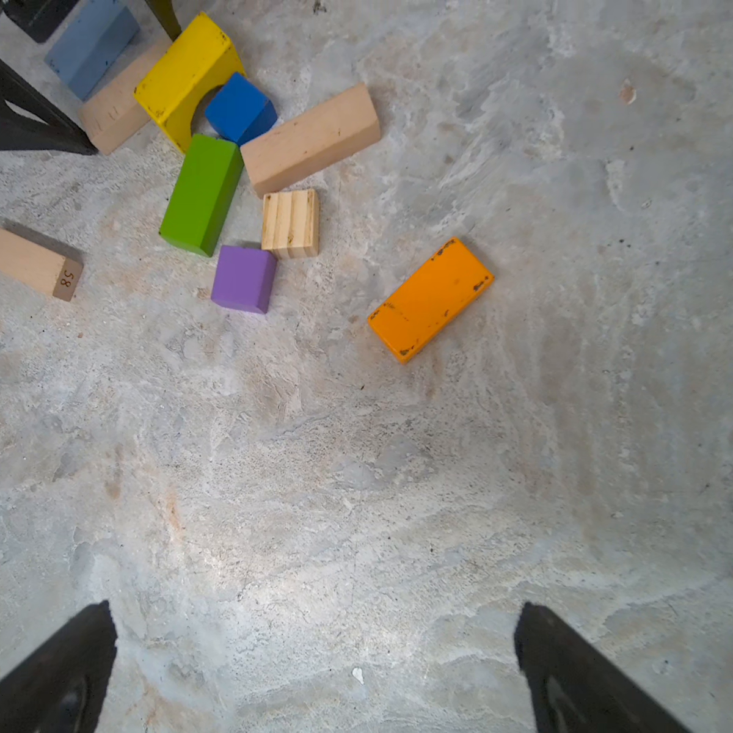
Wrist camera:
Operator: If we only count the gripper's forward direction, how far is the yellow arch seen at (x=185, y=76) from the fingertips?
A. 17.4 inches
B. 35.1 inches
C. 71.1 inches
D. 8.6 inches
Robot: D. 8.6 inches
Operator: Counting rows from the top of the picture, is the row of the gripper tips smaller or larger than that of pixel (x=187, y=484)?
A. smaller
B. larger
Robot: B. larger
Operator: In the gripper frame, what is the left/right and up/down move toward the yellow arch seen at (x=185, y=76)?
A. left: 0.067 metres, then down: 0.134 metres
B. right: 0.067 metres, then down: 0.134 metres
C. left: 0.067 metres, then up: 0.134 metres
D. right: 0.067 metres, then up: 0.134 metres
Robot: C. left: 0.067 metres, then up: 0.134 metres
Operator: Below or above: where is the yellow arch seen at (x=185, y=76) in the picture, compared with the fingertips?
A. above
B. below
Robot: A. above
